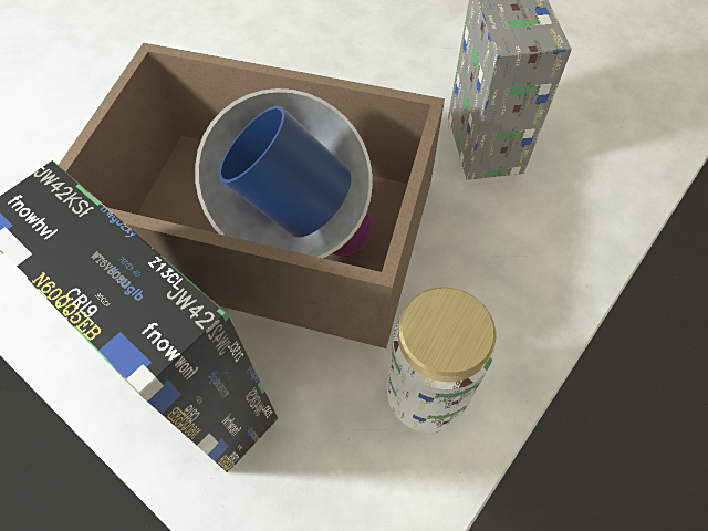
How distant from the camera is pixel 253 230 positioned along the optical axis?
504 mm

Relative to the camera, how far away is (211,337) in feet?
1.00

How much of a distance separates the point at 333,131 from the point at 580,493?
973mm

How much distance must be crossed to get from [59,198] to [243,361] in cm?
15.0

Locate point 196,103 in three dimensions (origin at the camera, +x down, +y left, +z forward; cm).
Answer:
(-17.0, 16.6, 59.4)

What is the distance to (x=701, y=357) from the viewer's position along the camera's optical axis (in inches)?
50.09

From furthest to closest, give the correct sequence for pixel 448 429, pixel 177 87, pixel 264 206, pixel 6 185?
pixel 6 185, pixel 177 87, pixel 448 429, pixel 264 206

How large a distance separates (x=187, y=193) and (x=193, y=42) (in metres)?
0.25

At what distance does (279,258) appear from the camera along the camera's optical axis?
428 millimetres

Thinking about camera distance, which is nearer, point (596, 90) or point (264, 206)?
point (264, 206)

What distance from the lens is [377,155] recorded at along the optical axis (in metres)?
0.58

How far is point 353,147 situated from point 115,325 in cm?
27.8

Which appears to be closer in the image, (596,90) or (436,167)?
(436,167)

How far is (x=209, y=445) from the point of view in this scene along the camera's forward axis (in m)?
0.40

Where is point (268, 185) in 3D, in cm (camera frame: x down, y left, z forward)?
(-6.0, 6.4, 41.9)

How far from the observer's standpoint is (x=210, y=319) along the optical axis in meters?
0.30

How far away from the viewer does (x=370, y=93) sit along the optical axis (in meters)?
0.52

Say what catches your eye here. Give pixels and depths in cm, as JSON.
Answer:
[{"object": "mug", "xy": [285, 173], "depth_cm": 41.8}, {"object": "jar", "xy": [438, 357], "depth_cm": 36.4}, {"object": "box", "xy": [505, 83], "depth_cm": 50.0}]
